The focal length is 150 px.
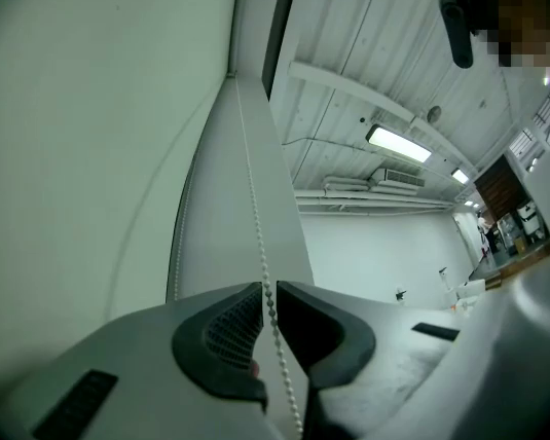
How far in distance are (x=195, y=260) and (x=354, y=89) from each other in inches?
70.27

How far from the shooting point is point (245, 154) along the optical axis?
0.389 m

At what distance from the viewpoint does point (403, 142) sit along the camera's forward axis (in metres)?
1.501

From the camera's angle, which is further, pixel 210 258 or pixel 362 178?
pixel 362 178

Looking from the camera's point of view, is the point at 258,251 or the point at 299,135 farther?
the point at 299,135

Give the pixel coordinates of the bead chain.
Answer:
(261, 250)

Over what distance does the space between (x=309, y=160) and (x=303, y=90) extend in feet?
3.348

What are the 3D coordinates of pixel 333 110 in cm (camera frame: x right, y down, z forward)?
(70.2, -128.1, 151.8)

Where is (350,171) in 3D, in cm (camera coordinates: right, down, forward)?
(129.3, -82.4, 243.8)

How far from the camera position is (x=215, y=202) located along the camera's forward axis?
12.01 inches

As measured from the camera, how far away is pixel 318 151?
80.67 inches

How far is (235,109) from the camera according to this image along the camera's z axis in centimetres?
50.8

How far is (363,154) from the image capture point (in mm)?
2142

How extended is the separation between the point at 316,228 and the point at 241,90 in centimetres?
221.3

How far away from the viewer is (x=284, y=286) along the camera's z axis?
3.91 inches

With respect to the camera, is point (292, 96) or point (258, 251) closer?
point (258, 251)

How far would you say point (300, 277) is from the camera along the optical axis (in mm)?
266

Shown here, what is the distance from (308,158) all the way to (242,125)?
1.902 metres
